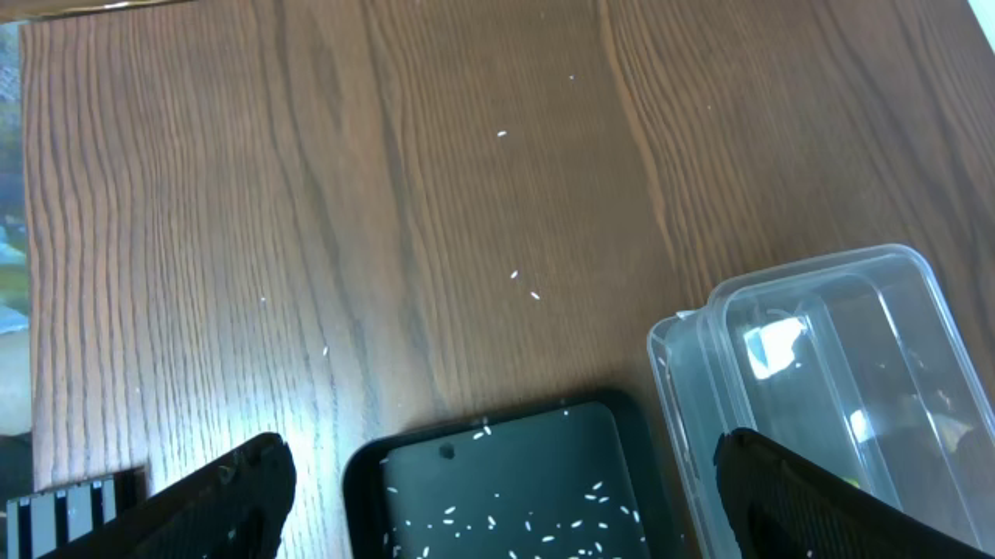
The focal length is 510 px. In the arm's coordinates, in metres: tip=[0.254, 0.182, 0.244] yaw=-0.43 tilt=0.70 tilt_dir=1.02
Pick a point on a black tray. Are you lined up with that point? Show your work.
Black tray: at (471, 488)
Spot straight below the gripper: (461, 419)
Error right in the picture ≈ 0.008 m
Error up in the picture ≈ -0.044 m
Picture right, in the arm's axes = (cos(yaw), sin(yaw)) = (cos(-0.43), sin(-0.43)) = (0.909, -0.417)
Picture up, in the arm's axes = (-sin(yaw), cos(yaw)) = (0.417, 0.909)
Move = error right * picture right + error up * picture up = 0.008 * (0.909, -0.417) + (-0.044) * (0.417, 0.909) = (-0.011, -0.043) m
Goal = tip + move = (0.254, 0.182) + (-0.011, -0.043) = (0.243, 0.139) m
Length of the move = sqrt((-0.011)^2 + (-0.043)^2) = 0.044 m
Lined up (within 0.02 m)? 0.044 >= 0.02, so no
